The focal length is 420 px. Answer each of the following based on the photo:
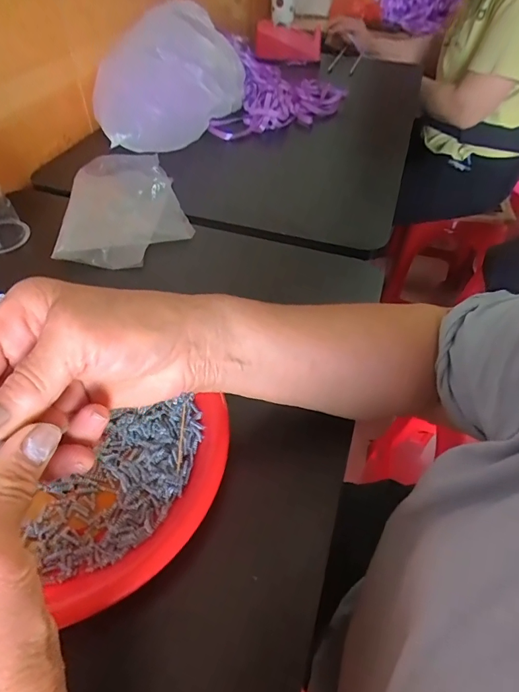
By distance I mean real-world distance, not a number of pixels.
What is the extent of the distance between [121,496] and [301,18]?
153.3 centimetres

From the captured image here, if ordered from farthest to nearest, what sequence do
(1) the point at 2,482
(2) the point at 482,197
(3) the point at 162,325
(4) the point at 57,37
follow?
(2) the point at 482,197, (4) the point at 57,37, (3) the point at 162,325, (1) the point at 2,482

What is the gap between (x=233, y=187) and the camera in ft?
2.36

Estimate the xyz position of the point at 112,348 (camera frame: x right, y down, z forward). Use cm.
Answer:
(-6.9, 0.1, 19.9)

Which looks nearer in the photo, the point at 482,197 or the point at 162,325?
the point at 162,325

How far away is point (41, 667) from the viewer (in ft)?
0.50

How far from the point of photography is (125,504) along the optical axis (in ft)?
0.92

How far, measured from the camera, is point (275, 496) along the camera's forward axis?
0.36 m

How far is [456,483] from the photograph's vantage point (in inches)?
9.97

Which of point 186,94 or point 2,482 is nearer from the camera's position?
point 2,482

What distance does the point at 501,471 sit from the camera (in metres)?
0.23

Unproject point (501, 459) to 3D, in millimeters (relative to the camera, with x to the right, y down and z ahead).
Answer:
(133, 62, 231)

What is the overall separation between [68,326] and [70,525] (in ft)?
0.51

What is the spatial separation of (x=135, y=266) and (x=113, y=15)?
0.43 meters

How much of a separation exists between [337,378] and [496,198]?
1070 millimetres

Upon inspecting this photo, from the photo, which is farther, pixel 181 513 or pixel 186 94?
pixel 186 94

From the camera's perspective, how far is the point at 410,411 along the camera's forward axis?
12.62 inches

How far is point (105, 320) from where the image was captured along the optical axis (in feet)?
0.65

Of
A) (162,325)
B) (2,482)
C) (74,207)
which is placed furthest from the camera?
(74,207)

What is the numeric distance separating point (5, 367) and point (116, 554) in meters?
0.13

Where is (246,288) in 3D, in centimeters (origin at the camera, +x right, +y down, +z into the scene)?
(-1.7, -7.7, 55.9)

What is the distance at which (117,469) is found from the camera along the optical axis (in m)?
0.29

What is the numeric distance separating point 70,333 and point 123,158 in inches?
18.91
